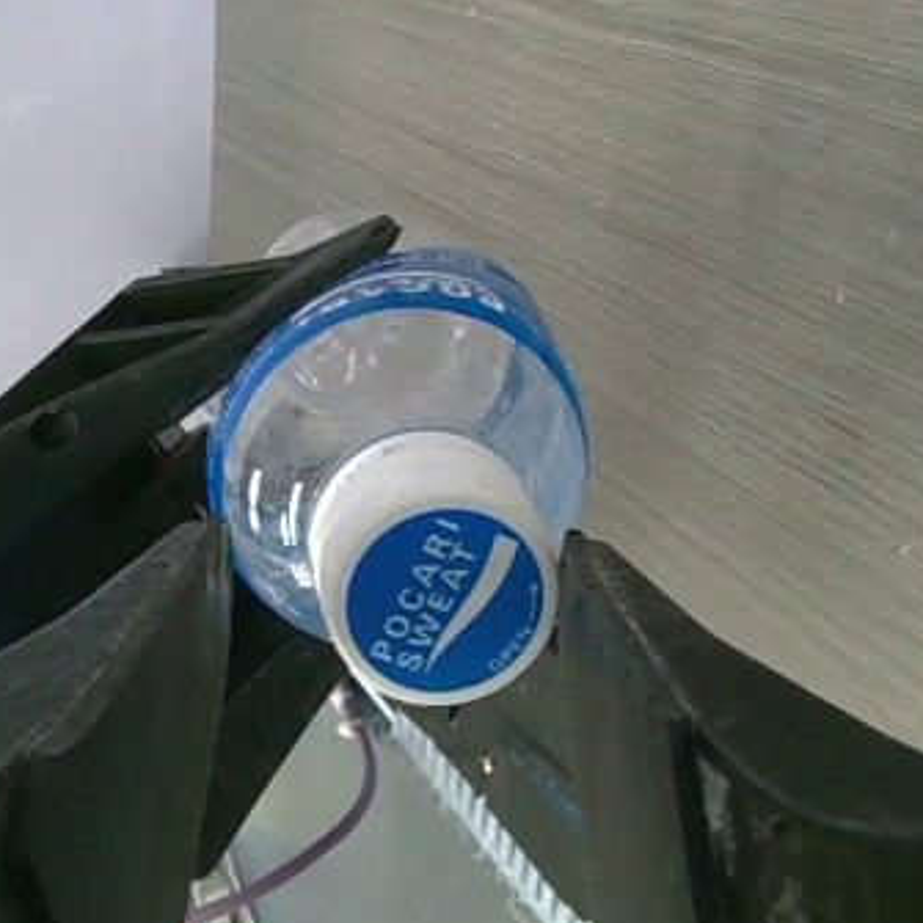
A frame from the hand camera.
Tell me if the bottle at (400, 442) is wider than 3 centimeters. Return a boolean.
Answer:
true
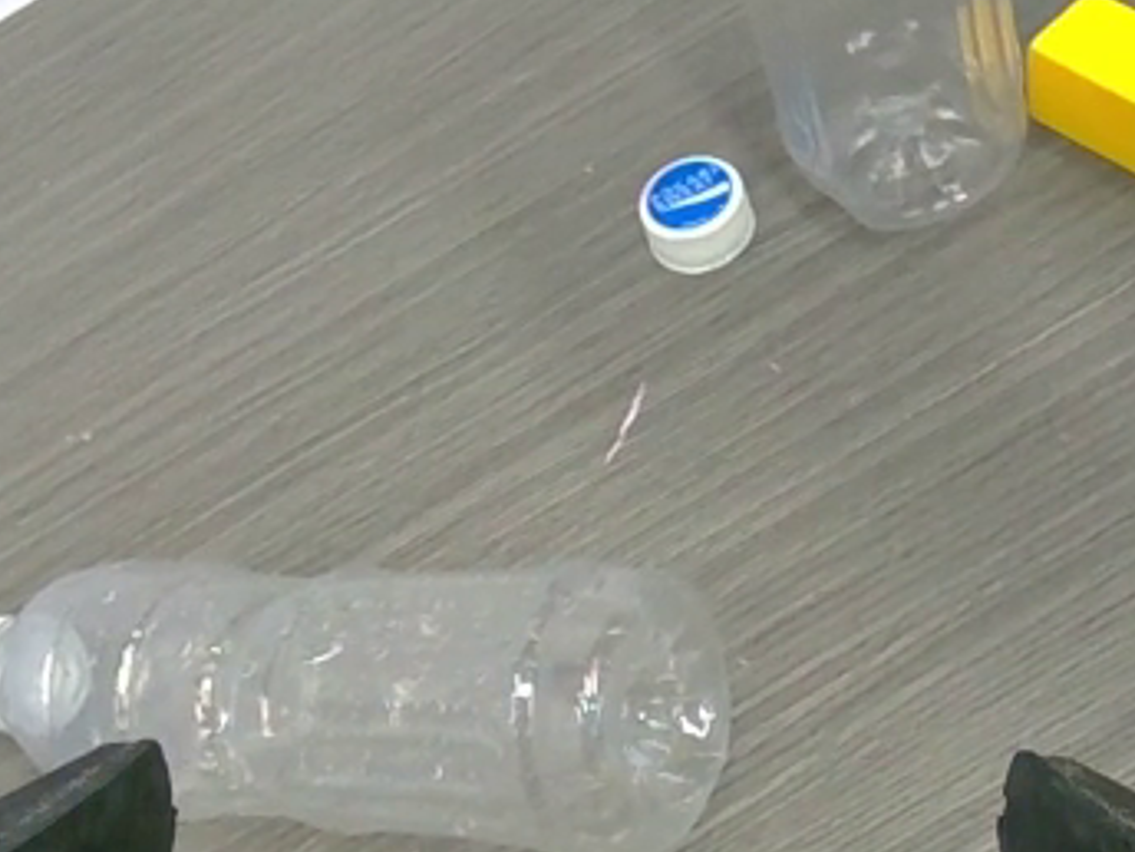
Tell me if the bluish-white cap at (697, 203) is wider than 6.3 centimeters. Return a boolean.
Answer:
false
